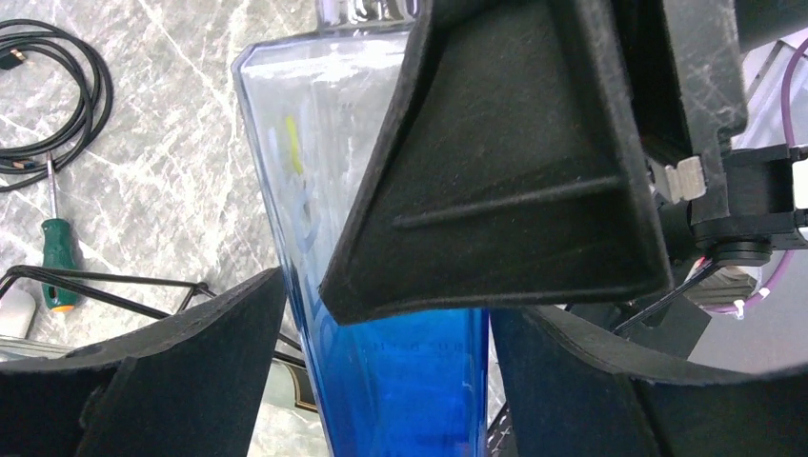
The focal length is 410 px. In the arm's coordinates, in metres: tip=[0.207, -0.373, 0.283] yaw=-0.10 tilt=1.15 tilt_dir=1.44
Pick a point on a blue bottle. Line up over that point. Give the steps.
Blue bottle: pixel (396, 367)
Where the gripper would land: (386, 279)
Offset right in the image ≈ 0.004 m
Offset up in the image ≈ -0.030 m
Image right, in the arm's axes = (cos(yaw), sin(yaw)) = (cos(-0.10), sin(-0.10)) = (0.995, -0.100)
Image up, in the arm's axes = (-sin(yaw), cos(yaw)) = (0.100, 0.995)
Move = offset right × image right + offset up × image up = 0.004 × (0.995, -0.100) + (-0.030) × (0.100, 0.995) = (0.001, -0.030) m
Goal = tip + move = (0.207, -0.373) + (0.001, -0.030) = (0.208, -0.403) m
Length of the move = √(0.001² + (-0.030)²) = 0.030 m
Lined up to begin with (within 0.02 m)? 0.030 ≥ 0.02, so no
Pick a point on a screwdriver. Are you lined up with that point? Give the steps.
Screwdriver: pixel (57, 252)
Where the gripper would land: (386, 279)
Offset right in the image ≈ -0.302 m
Offset up in the image ≈ 0.052 m
Image right, in the arm's axes = (cos(yaw), sin(yaw)) = (cos(-0.10), sin(-0.10)) = (0.995, -0.100)
Image up, in the arm's axes = (-sin(yaw), cos(yaw)) = (0.100, 0.995)
Move = offset right × image right + offset up × image up = -0.302 × (0.995, -0.100) + 0.052 × (0.100, 0.995) = (-0.295, 0.082) m
Goal = tip + move = (0.207, -0.373) + (-0.295, 0.082) = (-0.088, -0.291) m
Length of the move = √((-0.295)² + 0.082²) = 0.306 m
Lined up (within 0.02 m)? 0.306 ≥ 0.02, so no
